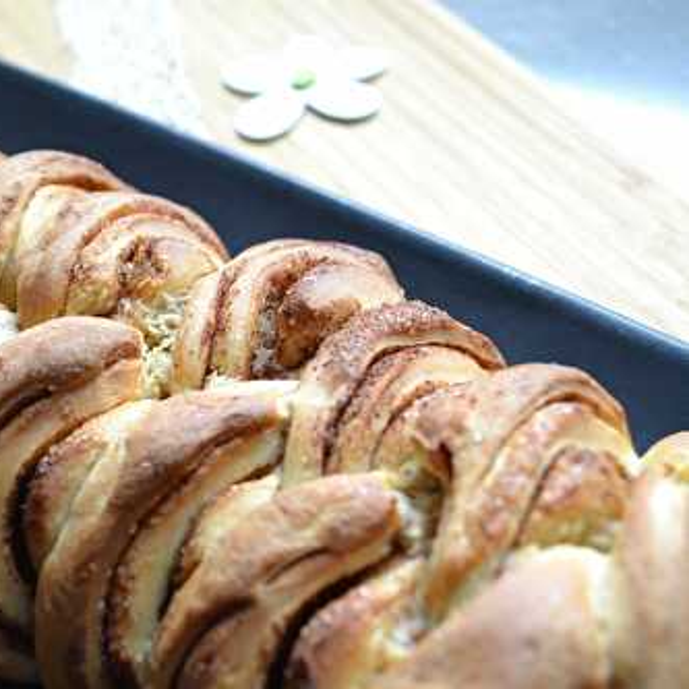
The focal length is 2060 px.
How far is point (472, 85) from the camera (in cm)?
57.8
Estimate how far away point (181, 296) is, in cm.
44.0
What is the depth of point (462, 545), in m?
0.370
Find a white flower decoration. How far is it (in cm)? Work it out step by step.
Position in the image: (305, 85)
Opposite edges: (230, 90), (385, 69)
Apparent span = √((385 - 230)² + (90 - 69)²) = 156 px
True span ≈ 4.5 cm
Distance from the camera = focal length · true span / apparent span = 2060 · 4.5 / 156 = 59.4 cm
